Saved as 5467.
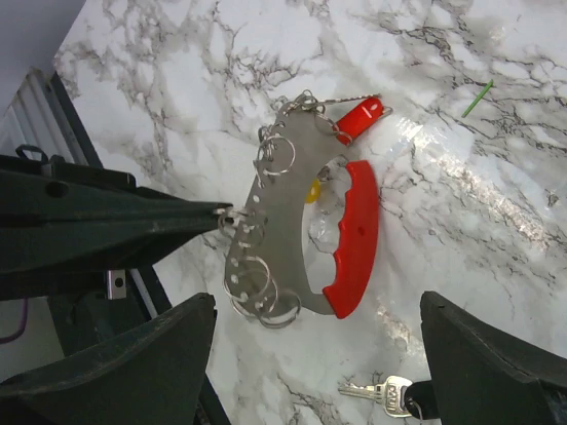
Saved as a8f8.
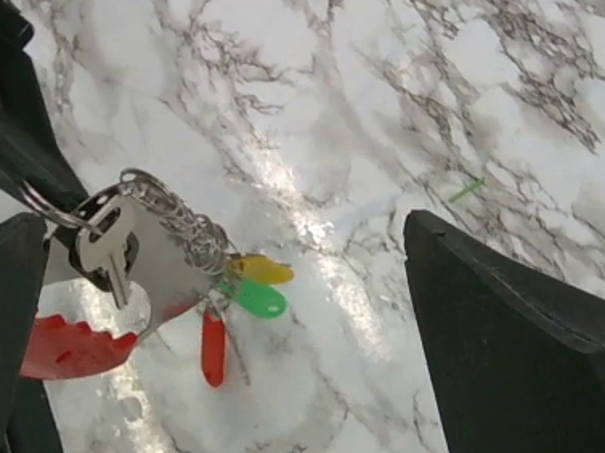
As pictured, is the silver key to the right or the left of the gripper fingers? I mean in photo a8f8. Left
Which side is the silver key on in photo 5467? Right
